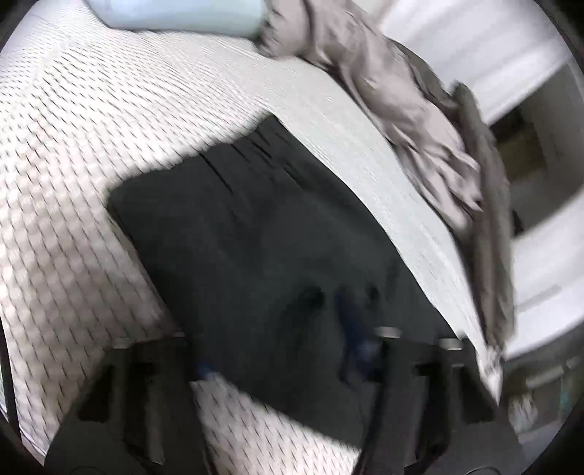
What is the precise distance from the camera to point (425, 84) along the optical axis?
2.506 ft

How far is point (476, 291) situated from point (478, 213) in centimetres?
28.6

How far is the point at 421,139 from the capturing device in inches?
23.02

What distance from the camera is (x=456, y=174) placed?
598 mm

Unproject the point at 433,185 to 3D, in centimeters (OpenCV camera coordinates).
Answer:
(47.8, -16.4, 61.3)

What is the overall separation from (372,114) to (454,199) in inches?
15.94

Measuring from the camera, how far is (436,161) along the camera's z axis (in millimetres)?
600

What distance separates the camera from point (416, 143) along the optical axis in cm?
59.6

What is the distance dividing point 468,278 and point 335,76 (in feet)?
2.839

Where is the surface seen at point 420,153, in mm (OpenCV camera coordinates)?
(432, -263, 602)

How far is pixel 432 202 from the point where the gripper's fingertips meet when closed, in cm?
72.1

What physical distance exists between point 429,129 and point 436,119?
83 mm

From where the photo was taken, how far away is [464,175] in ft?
1.972

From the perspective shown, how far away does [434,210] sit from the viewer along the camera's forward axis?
660 mm

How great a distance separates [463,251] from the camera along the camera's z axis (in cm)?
68.9

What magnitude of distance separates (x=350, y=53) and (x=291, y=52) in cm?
22.2

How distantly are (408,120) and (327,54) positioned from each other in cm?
31.9

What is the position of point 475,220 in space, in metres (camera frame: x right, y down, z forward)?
(0.679, -0.057, 0.606)

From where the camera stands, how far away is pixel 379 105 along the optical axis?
0.587 m
